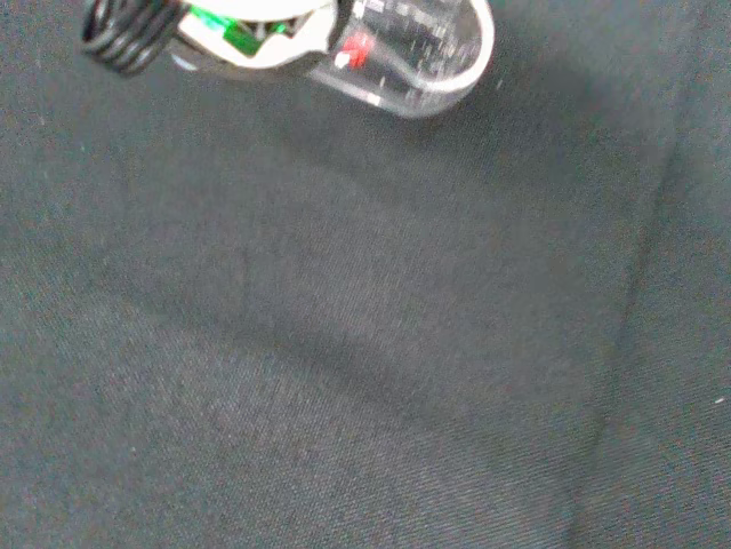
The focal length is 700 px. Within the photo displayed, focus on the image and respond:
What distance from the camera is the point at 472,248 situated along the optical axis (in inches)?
6.88

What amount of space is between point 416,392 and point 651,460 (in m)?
0.06

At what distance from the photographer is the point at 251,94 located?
0.594 ft

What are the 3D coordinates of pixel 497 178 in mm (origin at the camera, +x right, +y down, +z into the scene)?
(33, -25, 181)

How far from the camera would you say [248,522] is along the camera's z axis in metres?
0.15

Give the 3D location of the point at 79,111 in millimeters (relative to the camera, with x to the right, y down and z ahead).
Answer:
(-72, -41, 175)

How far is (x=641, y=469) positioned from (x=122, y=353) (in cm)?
12.1

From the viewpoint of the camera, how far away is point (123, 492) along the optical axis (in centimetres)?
14.9

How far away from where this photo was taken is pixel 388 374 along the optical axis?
16.3 cm

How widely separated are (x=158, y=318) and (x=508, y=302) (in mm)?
84

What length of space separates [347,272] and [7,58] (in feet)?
0.33

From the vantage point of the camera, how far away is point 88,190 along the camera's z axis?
16.9 centimetres

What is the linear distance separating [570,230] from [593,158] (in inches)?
0.87

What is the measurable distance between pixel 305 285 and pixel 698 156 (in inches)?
4.42

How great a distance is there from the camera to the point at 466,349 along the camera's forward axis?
167 millimetres

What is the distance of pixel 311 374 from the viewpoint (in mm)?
161

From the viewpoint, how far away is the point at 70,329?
158mm

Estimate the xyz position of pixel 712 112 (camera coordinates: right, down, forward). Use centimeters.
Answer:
(9.5, -4.5, 19.6)
